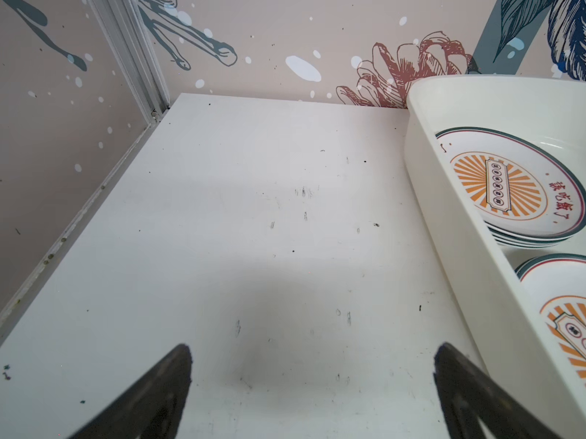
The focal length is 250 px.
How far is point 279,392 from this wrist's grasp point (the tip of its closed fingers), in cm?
12.4

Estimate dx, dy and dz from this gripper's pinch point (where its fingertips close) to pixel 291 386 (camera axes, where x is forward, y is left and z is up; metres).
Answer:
(0.100, 0.007, -0.072)

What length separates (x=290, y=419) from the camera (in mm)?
182

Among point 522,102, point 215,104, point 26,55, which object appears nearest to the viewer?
point 26,55

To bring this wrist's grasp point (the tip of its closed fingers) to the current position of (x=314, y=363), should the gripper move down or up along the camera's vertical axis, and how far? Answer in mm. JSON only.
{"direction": "down", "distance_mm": 61}

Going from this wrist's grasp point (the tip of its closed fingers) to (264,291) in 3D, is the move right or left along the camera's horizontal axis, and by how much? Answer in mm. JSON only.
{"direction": "left", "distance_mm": 33}

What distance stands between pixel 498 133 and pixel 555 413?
0.33 m

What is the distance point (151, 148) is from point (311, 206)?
24.7cm

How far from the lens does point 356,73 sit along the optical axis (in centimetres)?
41.9

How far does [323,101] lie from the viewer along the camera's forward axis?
0.46m

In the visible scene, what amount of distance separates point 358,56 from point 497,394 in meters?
0.45

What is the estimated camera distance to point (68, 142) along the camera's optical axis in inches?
13.40

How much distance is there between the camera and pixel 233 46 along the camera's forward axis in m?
0.41

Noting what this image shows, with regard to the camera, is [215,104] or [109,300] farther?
[215,104]

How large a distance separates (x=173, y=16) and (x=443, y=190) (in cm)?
45.1

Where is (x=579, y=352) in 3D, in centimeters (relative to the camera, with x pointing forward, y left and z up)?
(18.8, -23.7, -10.3)

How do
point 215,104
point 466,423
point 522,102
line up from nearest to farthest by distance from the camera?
point 466,423
point 522,102
point 215,104

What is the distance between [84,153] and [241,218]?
25.3 centimetres

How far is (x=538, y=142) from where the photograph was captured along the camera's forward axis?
353 mm

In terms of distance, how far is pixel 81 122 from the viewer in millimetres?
357

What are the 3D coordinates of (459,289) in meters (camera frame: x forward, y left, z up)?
(0.211, -0.149, -0.058)

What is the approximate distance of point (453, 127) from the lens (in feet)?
1.08

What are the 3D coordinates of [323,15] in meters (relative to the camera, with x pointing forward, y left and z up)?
(0.367, -0.048, 0.289)

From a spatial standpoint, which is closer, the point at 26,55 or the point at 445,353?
the point at 445,353

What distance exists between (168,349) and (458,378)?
0.21 meters

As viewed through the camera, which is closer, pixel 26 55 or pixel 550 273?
pixel 550 273

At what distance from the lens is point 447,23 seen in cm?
35.6
